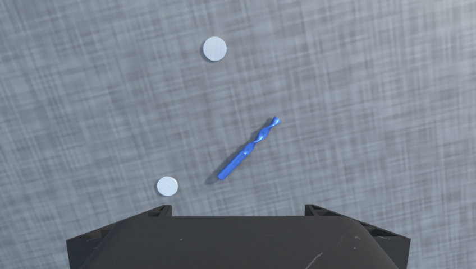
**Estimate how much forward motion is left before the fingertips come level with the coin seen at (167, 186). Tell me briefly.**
12.7 centimetres from the fingertips.

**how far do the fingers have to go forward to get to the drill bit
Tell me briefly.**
12.4 centimetres in the pointing direction.

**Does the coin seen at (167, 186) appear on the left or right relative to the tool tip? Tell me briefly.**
Easy: left.

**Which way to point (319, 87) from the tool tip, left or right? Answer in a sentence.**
I'm going with right.

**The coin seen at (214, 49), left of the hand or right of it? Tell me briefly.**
Should be left.

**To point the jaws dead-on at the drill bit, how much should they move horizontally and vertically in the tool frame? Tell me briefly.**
Roughly 0.9 centimetres right and 0.2 centimetres up.

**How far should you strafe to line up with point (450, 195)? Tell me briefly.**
About 23.6 centimetres right.

